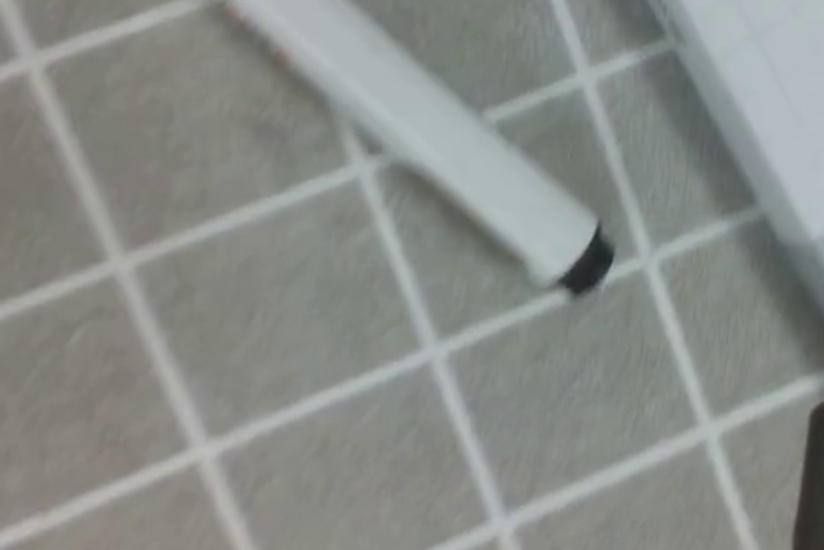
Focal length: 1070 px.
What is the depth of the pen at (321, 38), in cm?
18.9
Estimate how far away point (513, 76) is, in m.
0.210
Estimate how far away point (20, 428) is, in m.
0.199
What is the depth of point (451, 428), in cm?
21.4
